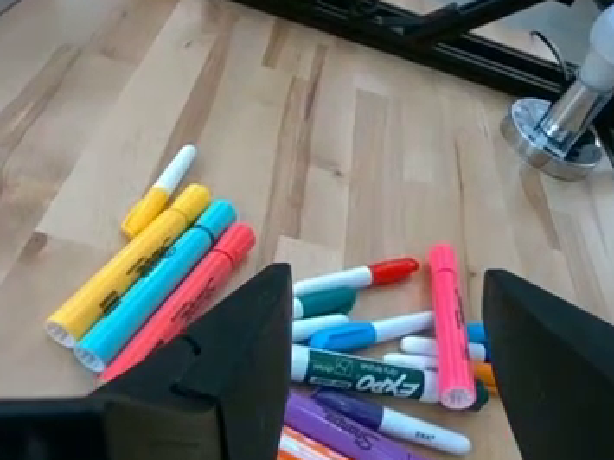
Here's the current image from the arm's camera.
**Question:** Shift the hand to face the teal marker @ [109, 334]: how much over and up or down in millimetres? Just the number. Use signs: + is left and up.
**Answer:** (118, -93)

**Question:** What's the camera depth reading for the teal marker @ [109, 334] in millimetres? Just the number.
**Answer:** 256

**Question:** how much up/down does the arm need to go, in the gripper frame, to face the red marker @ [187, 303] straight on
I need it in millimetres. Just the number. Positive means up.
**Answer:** -93

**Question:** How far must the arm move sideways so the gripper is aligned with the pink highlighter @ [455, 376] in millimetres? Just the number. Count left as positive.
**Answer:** -46

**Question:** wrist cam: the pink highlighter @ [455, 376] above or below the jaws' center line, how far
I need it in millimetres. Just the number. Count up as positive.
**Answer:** -130

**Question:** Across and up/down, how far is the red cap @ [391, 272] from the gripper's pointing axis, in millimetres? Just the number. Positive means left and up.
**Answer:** (-19, -110)

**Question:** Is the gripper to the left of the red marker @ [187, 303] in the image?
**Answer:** No.

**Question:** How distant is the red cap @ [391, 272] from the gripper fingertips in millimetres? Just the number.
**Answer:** 243

